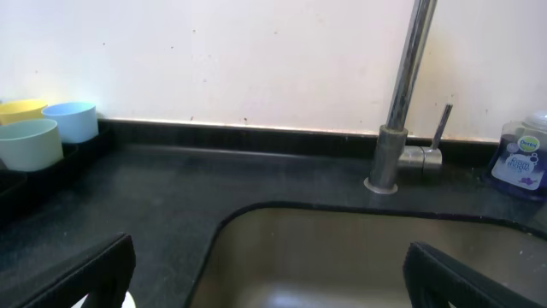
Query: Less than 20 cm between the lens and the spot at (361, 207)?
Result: no
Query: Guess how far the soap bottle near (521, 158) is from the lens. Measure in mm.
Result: 395 mm
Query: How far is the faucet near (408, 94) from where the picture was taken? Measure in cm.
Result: 34.8 cm
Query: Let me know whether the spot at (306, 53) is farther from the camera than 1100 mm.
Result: no
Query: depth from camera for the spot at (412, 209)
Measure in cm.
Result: 37.2 cm
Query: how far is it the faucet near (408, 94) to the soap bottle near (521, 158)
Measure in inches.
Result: 8.1 in
